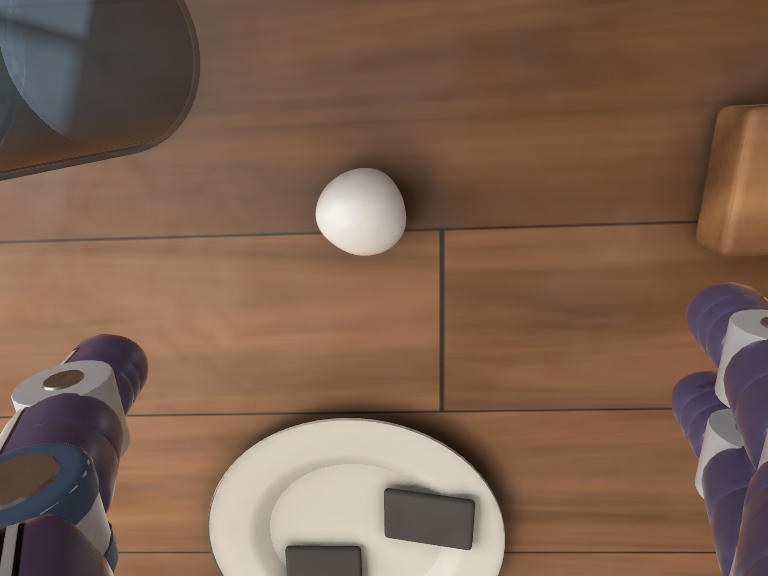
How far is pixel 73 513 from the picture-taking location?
0.242 ft

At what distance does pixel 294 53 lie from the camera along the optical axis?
0.213 m

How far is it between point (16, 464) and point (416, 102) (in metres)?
0.190

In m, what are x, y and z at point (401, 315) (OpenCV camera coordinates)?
(0.009, 0.014, 0.253)

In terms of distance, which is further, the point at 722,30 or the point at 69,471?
the point at 722,30

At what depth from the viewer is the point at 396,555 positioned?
30.2 centimetres

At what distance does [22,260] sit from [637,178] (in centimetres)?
29.4

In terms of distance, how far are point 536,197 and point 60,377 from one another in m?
0.194

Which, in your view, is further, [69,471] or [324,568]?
[324,568]

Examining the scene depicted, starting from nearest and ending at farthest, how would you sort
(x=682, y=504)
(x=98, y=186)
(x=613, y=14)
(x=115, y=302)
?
(x=613, y=14) → (x=98, y=186) → (x=115, y=302) → (x=682, y=504)

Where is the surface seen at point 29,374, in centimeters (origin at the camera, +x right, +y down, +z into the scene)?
(-19.1, 4.7, 27.3)

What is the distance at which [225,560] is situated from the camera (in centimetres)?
29.9

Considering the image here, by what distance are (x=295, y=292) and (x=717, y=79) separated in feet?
0.679

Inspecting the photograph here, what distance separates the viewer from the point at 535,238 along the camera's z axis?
23.7 centimetres

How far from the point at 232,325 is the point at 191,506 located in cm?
12.4

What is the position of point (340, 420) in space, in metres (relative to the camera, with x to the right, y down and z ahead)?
(-0.022, 0.068, 0.260)

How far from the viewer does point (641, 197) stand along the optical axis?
0.229 m

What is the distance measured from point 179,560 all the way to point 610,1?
37.6 cm

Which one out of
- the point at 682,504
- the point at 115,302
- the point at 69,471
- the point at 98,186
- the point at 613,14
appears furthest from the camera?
the point at 682,504

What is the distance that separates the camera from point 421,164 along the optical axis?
0.227 metres

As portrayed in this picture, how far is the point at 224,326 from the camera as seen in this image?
259 millimetres

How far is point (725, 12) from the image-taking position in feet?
0.664
